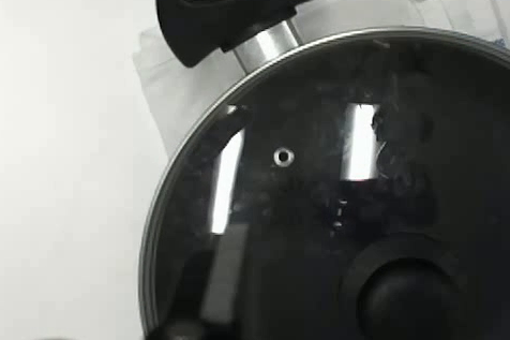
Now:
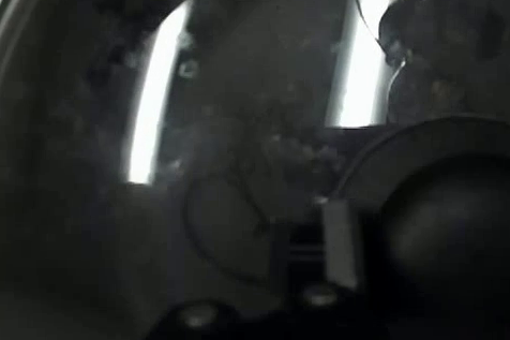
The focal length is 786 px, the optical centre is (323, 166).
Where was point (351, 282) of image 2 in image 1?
on the gripper
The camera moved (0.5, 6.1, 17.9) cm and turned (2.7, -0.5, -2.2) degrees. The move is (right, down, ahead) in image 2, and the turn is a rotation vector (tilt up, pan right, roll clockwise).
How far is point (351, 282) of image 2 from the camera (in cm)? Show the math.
Same point in image 1: it moves with the camera, so can't triangulate
Depth by eye ≈ 13.1 cm
